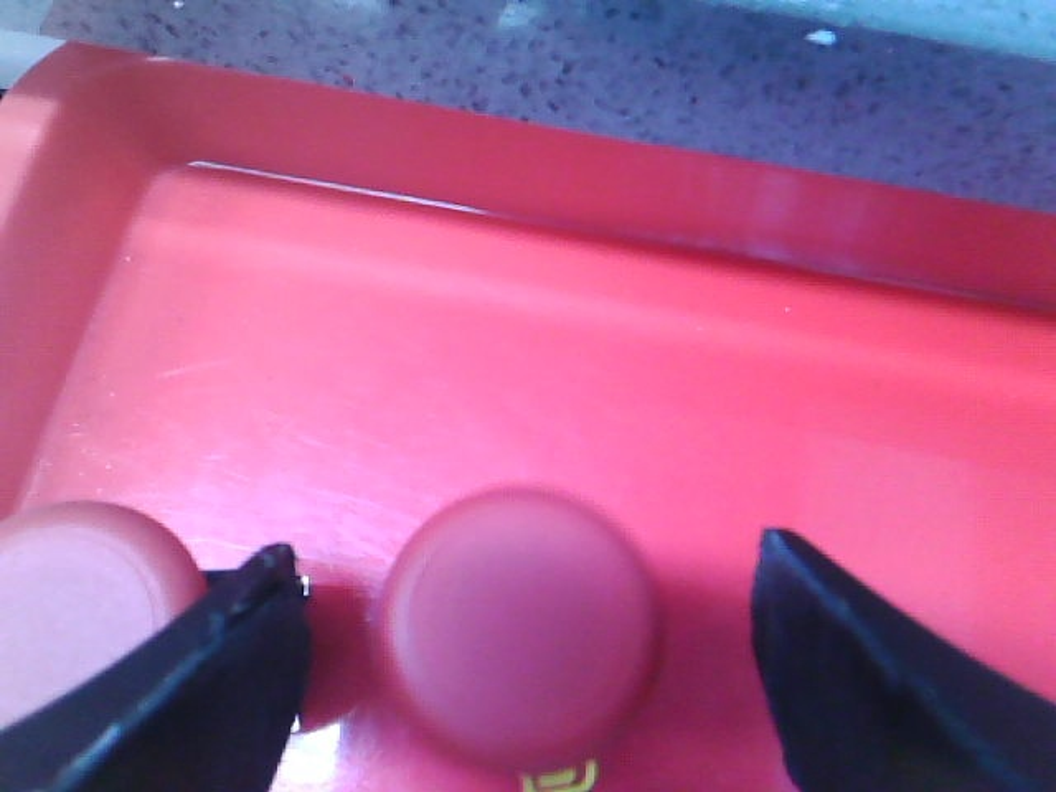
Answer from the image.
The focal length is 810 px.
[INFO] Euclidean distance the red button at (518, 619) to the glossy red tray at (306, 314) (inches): 5
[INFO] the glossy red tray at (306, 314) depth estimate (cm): 20
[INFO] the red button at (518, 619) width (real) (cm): 4
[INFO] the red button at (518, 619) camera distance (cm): 11
